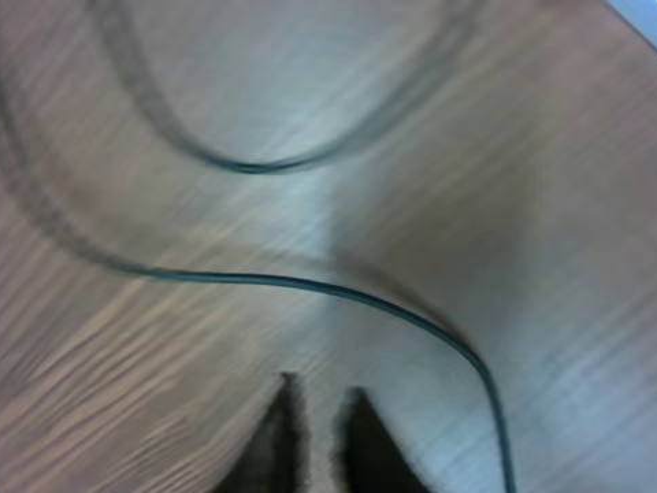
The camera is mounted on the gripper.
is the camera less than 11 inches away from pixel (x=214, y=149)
yes
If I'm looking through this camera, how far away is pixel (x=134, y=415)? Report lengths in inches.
That's 9.8 inches.
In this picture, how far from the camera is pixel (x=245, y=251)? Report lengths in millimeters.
Approximately 226 millimeters.
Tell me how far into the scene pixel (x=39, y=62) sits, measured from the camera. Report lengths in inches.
It's about 8.7 inches away.
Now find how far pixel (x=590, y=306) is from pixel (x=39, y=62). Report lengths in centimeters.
Best guess: 29.7 centimeters.
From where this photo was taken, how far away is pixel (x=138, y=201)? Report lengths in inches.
That's 9.0 inches.
